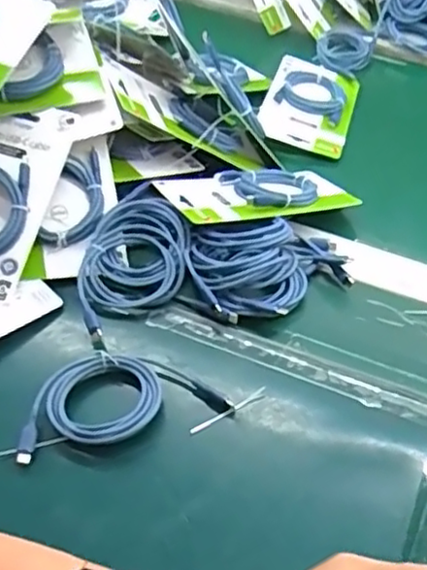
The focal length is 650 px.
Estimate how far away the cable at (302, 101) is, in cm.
76.1
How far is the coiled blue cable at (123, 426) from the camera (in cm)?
48.5
